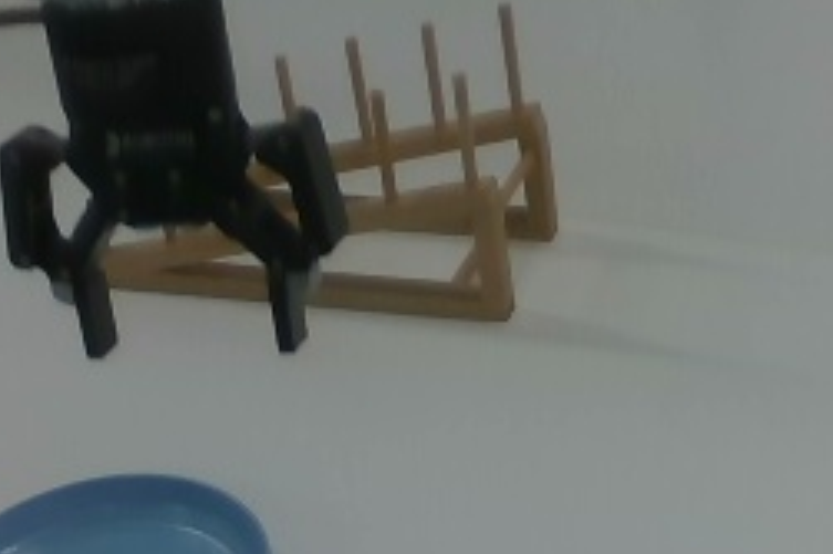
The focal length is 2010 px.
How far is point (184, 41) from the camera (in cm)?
82.1
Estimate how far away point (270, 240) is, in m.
0.85
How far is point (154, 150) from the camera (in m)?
0.85
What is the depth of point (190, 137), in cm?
84.8
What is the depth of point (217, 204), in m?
0.85
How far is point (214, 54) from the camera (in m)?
0.83
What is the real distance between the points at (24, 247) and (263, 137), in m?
0.12
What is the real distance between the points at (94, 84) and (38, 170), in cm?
7.2
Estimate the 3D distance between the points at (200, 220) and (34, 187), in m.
0.08
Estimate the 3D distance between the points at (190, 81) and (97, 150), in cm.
6.2
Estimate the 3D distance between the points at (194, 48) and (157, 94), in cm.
2.4
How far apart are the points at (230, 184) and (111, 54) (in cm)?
7.8
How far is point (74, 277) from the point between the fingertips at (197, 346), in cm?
6.2
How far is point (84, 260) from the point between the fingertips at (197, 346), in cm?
6.3
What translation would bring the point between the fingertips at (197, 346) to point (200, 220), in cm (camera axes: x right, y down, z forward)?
0.5, -5.5, -3.6
